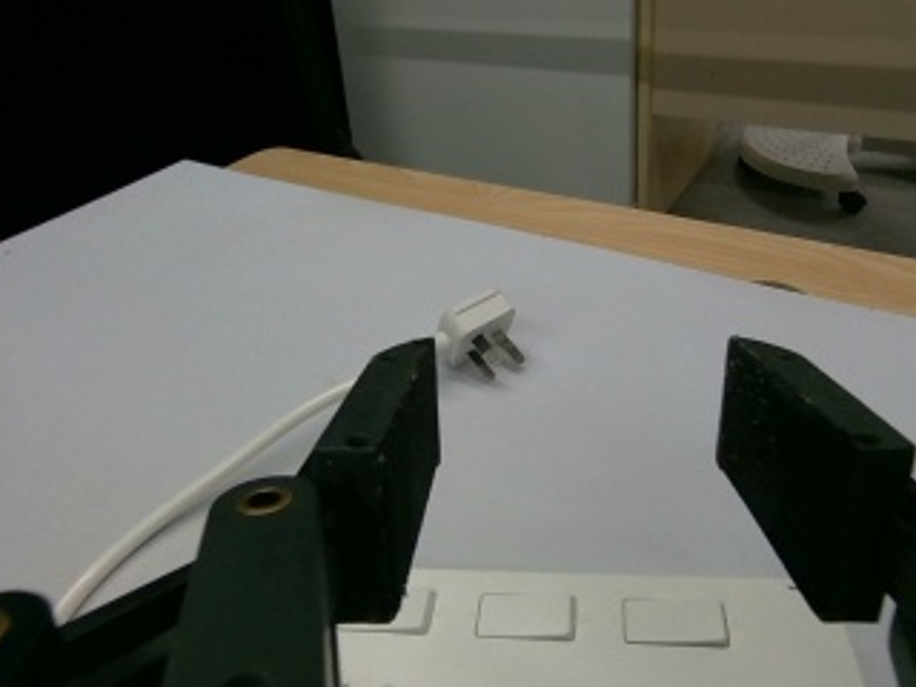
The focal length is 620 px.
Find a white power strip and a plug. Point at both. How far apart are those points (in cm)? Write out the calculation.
White power strip: at (490, 628), depth: about 18.4 cm
Plug: at (473, 324), depth: about 29.4 cm
Difference across the image: about 9.4 cm
Depth difference = 29.4 - 18.4 = 11.0 cm
Straight-line distance = sqrt(difference across the image^2 + depth difference^2) = sqrt(9.4^2 + 11.0^2) = 14.5 cm
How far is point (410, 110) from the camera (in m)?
1.567
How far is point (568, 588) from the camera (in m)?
0.192
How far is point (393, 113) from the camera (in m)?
1.593
